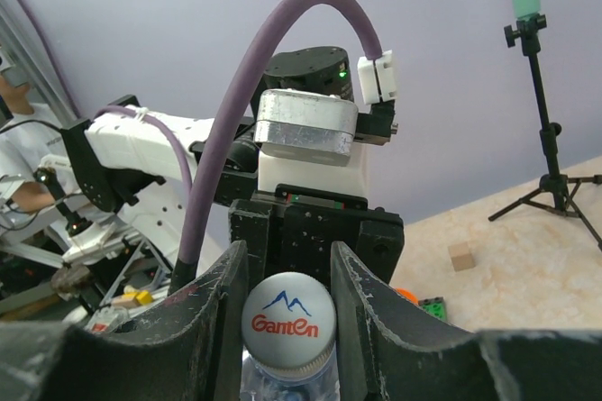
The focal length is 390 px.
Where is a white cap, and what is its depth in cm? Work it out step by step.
Position in the image: (287, 312)
Edge pixels: (288, 272), (288, 377)
Apparent size = 377 − 272 = 105 px
Physical size ≈ 3.0 cm
Distance = focal length × physical size ÷ apparent size = 390 × 3.0 ÷ 105 = 11.1 cm
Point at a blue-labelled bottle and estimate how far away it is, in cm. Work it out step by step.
Position in the image: (296, 351)
Edge pixels: (244, 341), (334, 341)
Apparent size = 334 − 244 = 90 px
Physical size ≈ 2.6 cm
Distance = focal length × physical size ÷ apparent size = 390 × 2.6 ÷ 90 = 11.3 cm
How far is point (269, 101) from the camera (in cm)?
16.2
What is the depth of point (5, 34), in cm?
64.9
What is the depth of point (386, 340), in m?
0.064
